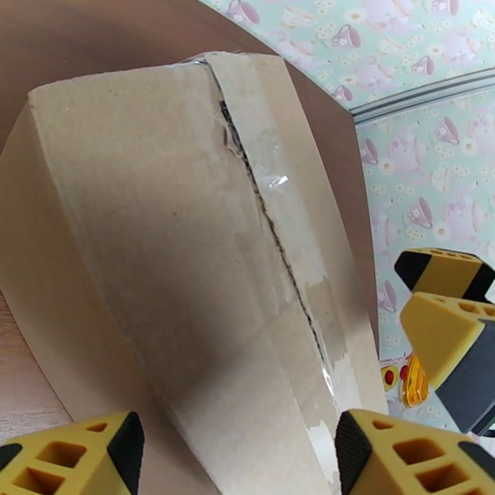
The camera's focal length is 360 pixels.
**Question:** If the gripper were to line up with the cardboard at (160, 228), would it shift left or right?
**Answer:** left

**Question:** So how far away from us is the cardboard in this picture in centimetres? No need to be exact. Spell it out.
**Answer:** ten centimetres

